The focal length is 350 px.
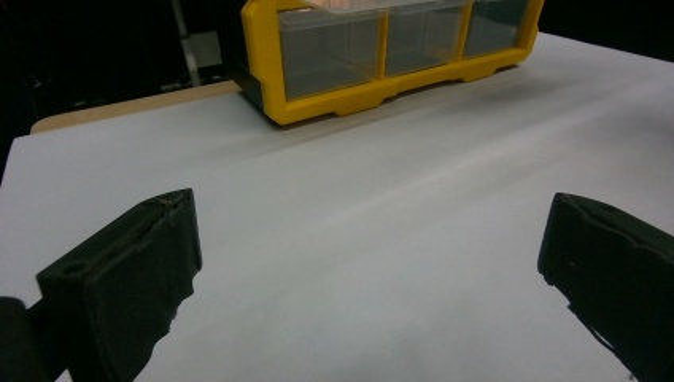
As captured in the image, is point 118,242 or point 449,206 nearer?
point 118,242

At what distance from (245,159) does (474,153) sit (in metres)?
0.208

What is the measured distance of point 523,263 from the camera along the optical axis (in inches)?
8.48

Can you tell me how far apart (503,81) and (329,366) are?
42.5 cm

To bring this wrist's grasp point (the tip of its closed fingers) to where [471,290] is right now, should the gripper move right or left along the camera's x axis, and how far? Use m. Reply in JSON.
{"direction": "right", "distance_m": 0.068}

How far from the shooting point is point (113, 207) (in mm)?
261

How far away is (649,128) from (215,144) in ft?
1.435

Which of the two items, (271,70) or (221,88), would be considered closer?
(271,70)

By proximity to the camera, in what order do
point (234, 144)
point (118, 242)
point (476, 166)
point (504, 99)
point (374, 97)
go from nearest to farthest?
point (118, 242)
point (476, 166)
point (234, 144)
point (374, 97)
point (504, 99)

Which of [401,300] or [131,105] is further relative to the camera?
[131,105]

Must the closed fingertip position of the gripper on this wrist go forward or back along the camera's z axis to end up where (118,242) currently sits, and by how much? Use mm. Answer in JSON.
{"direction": "back", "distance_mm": 50}

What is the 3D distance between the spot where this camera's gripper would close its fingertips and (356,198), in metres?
0.154

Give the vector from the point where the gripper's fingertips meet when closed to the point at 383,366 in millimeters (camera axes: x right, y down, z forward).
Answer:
(13, 78, 53)

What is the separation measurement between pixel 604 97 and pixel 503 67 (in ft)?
0.439

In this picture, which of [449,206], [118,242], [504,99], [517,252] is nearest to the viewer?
[118,242]

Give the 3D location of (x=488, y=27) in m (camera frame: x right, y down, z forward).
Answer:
(0.192, -0.207, 0.434)

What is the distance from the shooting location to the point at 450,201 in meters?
0.262

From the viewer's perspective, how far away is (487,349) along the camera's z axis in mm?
173

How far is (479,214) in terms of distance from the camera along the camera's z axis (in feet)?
0.825

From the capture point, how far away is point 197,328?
0.183 m

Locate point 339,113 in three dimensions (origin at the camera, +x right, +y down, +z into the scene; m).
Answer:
(0.002, -0.082, 0.368)

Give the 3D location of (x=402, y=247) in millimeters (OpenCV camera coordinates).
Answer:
(43, 37, 227)

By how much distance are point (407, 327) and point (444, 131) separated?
0.223 metres

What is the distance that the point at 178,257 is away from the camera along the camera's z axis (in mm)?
78

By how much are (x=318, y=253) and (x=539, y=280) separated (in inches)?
5.30

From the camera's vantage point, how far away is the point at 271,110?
1.080ft

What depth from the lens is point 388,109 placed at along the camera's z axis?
387mm
